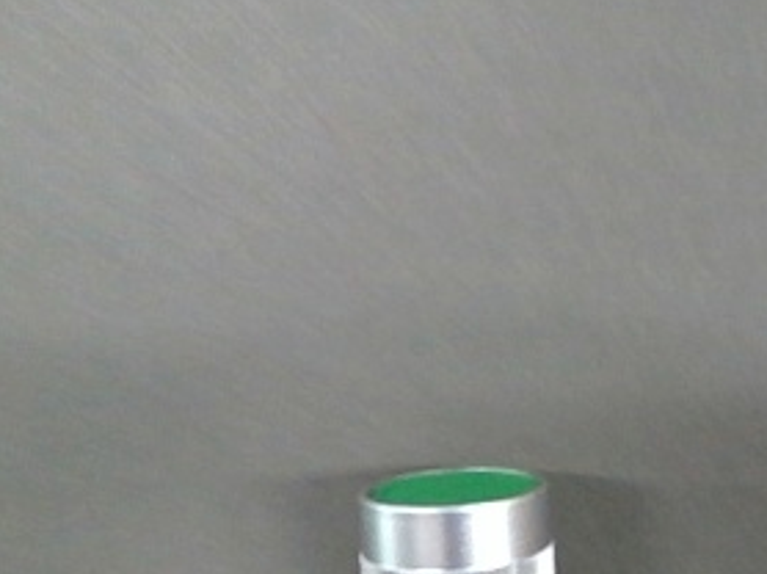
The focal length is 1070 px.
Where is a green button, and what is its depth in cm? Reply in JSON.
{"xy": [434, 489], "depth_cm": 15.7}
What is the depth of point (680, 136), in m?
0.171
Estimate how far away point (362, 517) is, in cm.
15.3
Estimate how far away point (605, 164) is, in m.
0.172
